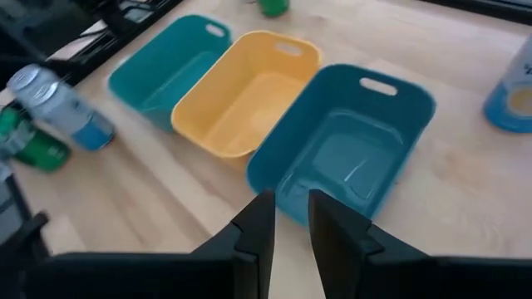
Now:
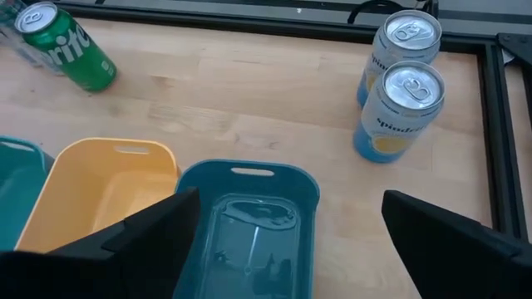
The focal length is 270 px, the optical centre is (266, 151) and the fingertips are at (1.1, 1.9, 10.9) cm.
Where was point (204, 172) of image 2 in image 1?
[336, 75]
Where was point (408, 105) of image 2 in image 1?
out of view
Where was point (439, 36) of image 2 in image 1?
out of view
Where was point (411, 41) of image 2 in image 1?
out of view
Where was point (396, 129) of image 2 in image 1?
out of view
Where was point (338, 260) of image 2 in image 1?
[424, 192]
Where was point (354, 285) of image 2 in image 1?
[431, 215]
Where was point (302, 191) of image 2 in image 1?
[416, 116]
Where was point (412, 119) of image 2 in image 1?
out of view
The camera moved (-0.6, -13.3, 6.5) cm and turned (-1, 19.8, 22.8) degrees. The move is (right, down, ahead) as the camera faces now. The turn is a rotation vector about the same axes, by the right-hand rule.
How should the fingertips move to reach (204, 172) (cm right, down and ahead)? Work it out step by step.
Same point in image 1: (336, 75)
Lens distortion: small
Without the rotation = (336, 75) rotated by (1, -19.8, -22.8) degrees = (208, 68)
Shift in y = 68 − 172 = -104 px
Pixels from centre = 68 − 151 = -83 px
Depth = (focal length × move down − pixels from centre × move ahead) ÷ shift = (270 × (-13.3) − (-83) × 6.5) ÷ (-104) = (-3591 − (-539.5)) ÷ (-104) = -3051.5 ÷ (-104) = 29.3 cm
Right of the camera = (x − centre x) × depth ÷ focal length = (204 − 266) × 29.3 ÷ 270 = -6.7 cm
Down from the camera = (y − centre y) × depth ÷ focal length = (172 − 151) × 29.3 ÷ 270 = 2.3 cm
Offset = (right, down, depth) − fingertips = (-6.7, 2.3, 29.3) − (1.1, 1.9, 10.9) = (-7.8, 0.4, 18.4) cm
Would closing now pinch that exact spot? no
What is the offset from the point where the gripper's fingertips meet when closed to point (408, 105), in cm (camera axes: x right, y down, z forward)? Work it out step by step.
Same point in image 1: out of view, so can't triangulate
Estimated depth ≈ 24.2 cm
Right of the camera = (x − centre x) × depth ÷ focal length = (408 − 266) × 24.2 ÷ 270 = 12.7 cm
Down from the camera = (y − centre y) × depth ÷ focal length = (105 − 151) × 24.2 ÷ 270 = -4.1 cm
Offset = (right, down, depth) − fingertips = (12.7, -4.1, 24.2) − (1.1, 1.9, 10.9) = (11.6, -6.0, 13.3) cm
Would closing now pinch that exact spot? no
